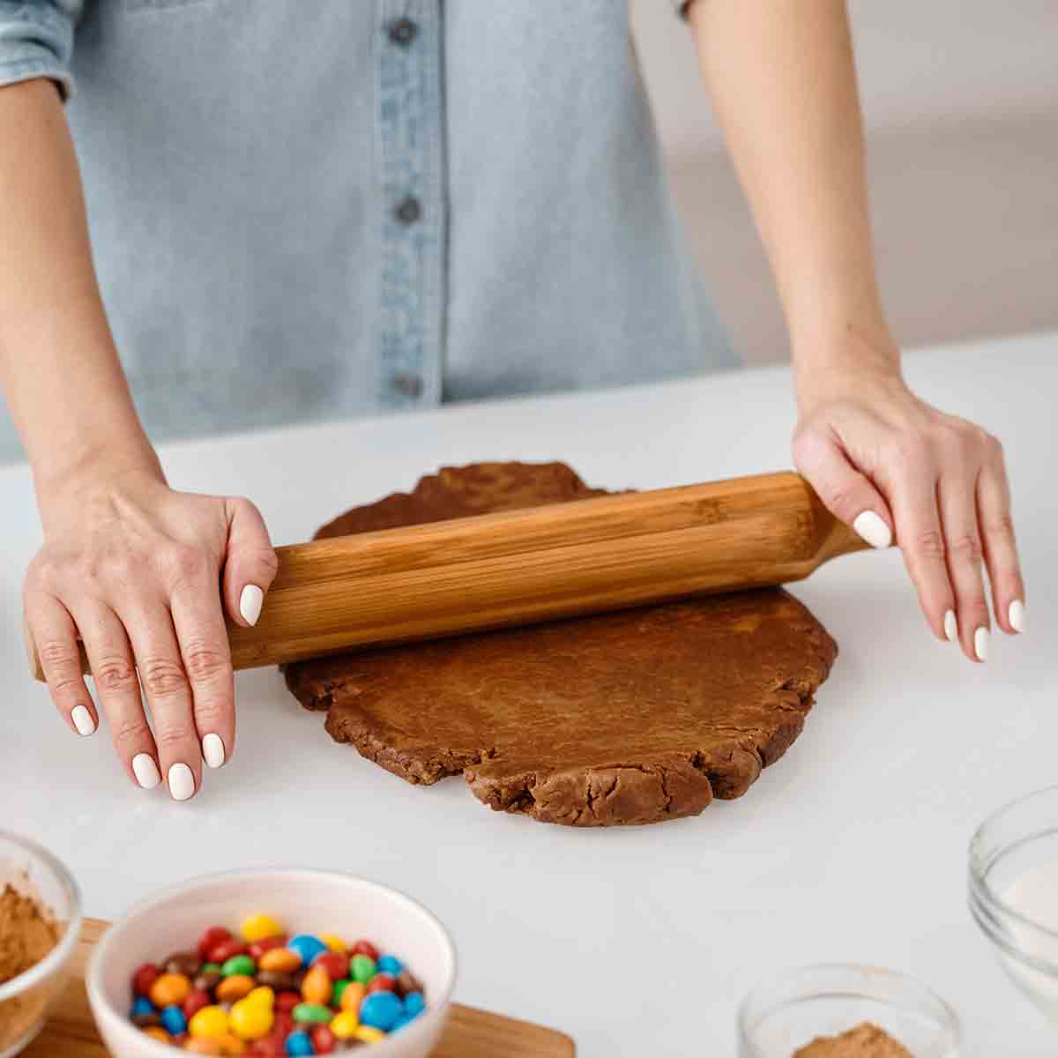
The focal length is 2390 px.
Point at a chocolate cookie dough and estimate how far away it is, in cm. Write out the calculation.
Location: (573, 683)
Opposite edges: (290, 666), (806, 713)
Size in the image = √((806 - 290)² + (713 - 666)²) = 518 px
True size ≈ 24.2 cm
Depth = focal length · true size / size in the image = 2390 · 24.2 / 518 = 111.7 cm
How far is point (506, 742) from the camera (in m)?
1.079
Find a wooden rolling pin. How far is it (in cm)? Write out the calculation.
Location: (535, 568)
Opposite edges: (27, 644), (834, 517)
Size in the image = √((834 - 27)² + (644 - 517)²) = 817 px
True size ≈ 39.2 cm
Depth = focal length · true size / size in the image = 2390 · 39.2 / 817 = 114.7 cm
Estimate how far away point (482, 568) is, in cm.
113.8
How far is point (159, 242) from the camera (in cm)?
143.4
